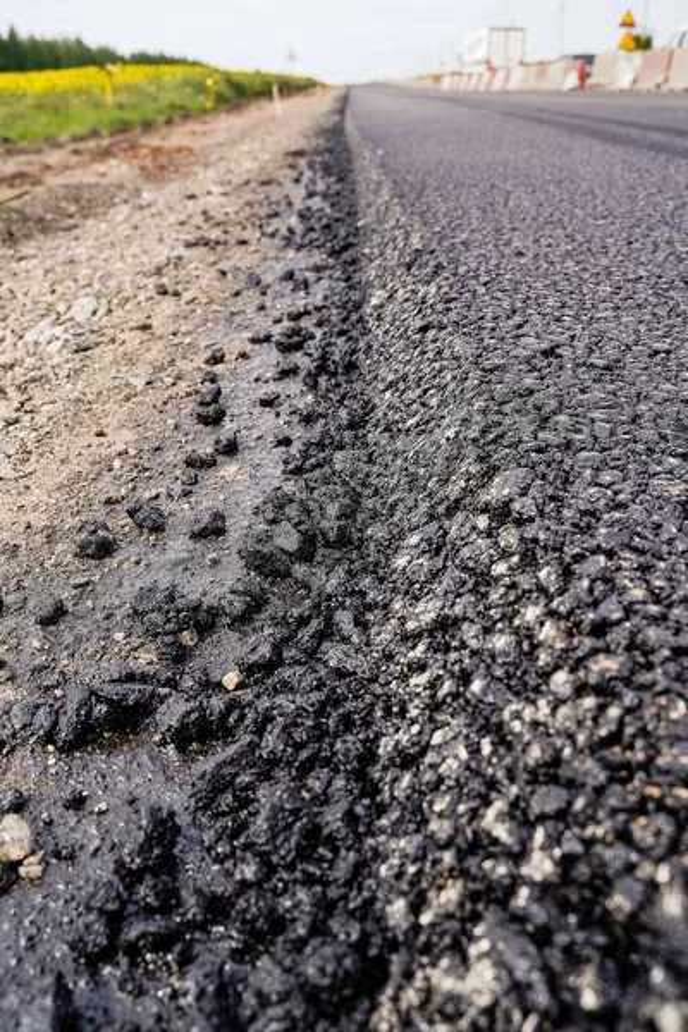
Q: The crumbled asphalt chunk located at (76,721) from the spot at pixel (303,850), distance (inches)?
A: It comes to 6.1 inches.
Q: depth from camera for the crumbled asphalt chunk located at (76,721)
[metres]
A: It's 0.504 metres away.
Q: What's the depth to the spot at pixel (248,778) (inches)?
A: Somewhere near 18.1 inches.
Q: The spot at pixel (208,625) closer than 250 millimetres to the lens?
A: nope
